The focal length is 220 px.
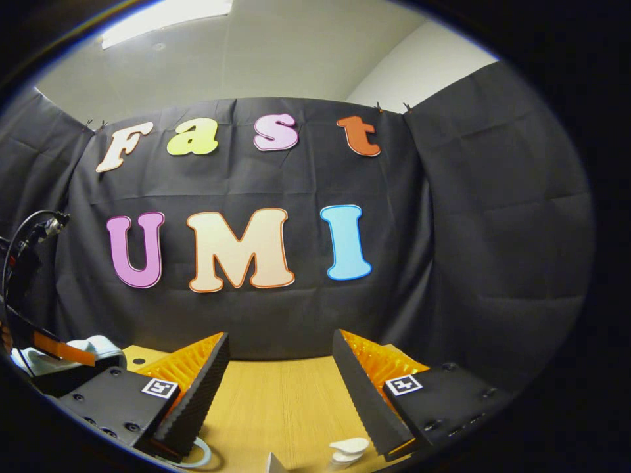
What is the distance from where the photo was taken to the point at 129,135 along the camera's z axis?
611 millimetres

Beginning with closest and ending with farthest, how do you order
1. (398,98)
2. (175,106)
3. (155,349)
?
(155,349) → (175,106) → (398,98)

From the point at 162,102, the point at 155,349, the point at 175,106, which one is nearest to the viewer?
the point at 155,349

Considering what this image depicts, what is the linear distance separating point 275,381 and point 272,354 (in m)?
0.159

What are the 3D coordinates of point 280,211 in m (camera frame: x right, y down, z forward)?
(-0.126, -0.104, 0.770)

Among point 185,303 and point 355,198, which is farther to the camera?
point 355,198

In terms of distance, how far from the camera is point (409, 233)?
90.3 cm

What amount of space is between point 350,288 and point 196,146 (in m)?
0.918

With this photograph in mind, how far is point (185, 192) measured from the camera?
67.1cm

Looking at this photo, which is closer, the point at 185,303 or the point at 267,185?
the point at 185,303

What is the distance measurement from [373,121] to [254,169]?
74.6 centimetres

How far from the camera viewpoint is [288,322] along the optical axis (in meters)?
0.715

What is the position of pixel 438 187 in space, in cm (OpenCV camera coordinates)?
(63.6, -28.0, 91.9)

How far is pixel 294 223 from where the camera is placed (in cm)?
78.0

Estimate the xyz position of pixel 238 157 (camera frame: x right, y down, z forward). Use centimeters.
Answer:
(-30.1, -37.3, 76.6)

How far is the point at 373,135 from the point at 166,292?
1235mm

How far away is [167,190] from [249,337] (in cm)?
71.8

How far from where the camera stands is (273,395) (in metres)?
0.445

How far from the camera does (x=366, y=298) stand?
2.631 ft

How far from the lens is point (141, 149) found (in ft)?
2.064

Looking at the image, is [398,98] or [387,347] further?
[398,98]

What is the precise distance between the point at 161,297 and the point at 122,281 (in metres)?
0.196

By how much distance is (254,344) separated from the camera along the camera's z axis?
2.200 feet
